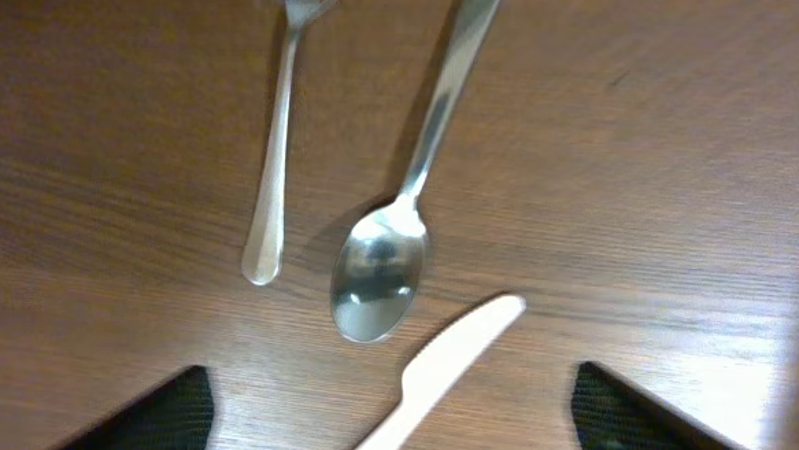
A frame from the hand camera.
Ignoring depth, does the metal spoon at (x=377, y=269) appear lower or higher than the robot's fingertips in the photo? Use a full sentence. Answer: In the photo, the metal spoon at (x=377, y=269) appears higher than the robot's fingertips.
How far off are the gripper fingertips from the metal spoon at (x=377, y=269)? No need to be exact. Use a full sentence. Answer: The distance from the fingertips to the metal spoon at (x=377, y=269) is 12 cm.
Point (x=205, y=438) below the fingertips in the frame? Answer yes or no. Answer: Yes.
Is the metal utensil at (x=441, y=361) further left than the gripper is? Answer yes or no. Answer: no
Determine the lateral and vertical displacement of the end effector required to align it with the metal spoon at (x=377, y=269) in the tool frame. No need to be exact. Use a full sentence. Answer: It's 1 cm left and 4 cm down in the gripper's frame.
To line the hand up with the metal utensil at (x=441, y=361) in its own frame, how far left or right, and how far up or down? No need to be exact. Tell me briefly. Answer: Go 2 cm right and 9 cm down.
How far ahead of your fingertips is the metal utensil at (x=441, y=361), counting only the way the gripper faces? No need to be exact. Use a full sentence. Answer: Along the tool axis, the metal utensil at (x=441, y=361) sits beyond the tool tip by 11 cm.
